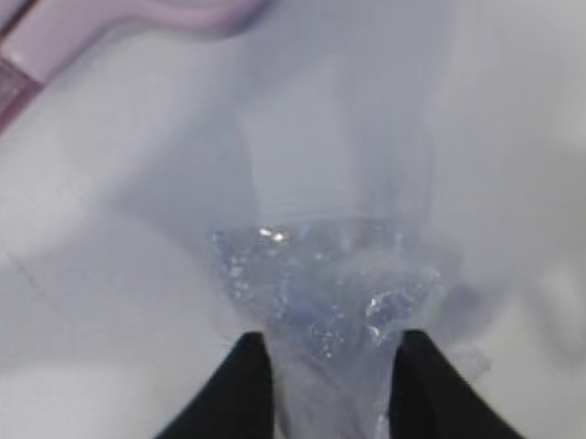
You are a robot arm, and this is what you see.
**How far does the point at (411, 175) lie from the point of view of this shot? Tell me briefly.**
The point at (411, 175) lies at roughly 5.4 inches from the camera.

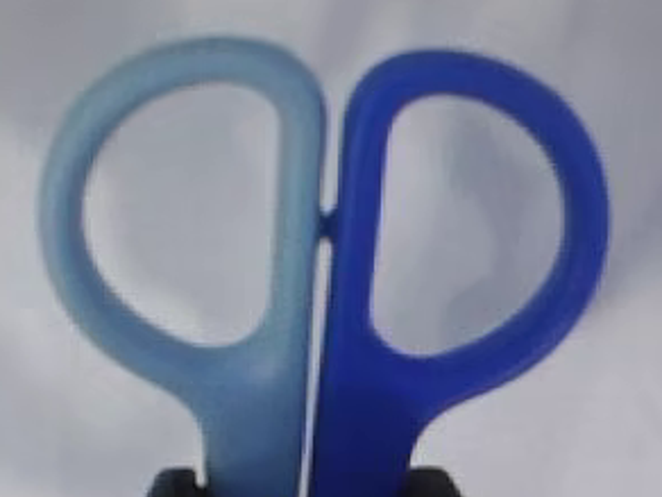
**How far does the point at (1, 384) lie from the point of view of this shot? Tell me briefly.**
The point at (1, 384) lies at roughly 6.3 inches from the camera.

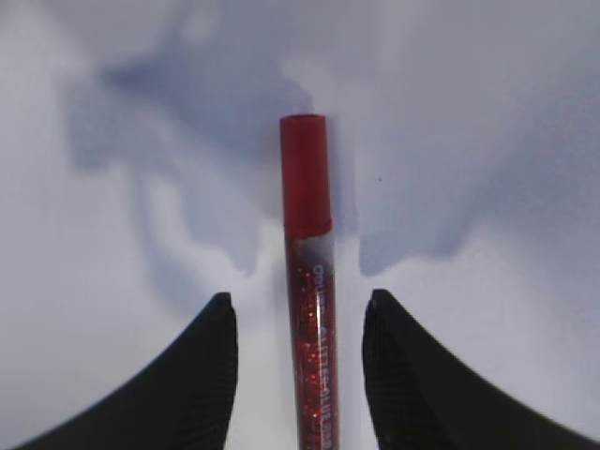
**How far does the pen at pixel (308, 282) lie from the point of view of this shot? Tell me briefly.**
The pen at pixel (308, 282) lies at roughly 5.2 inches from the camera.

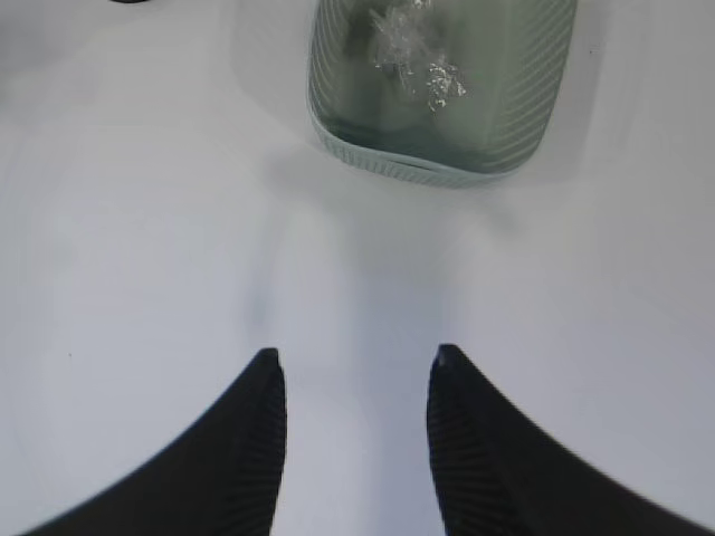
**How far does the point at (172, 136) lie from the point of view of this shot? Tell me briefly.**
The point at (172, 136) lies at roughly 16.1 inches from the camera.

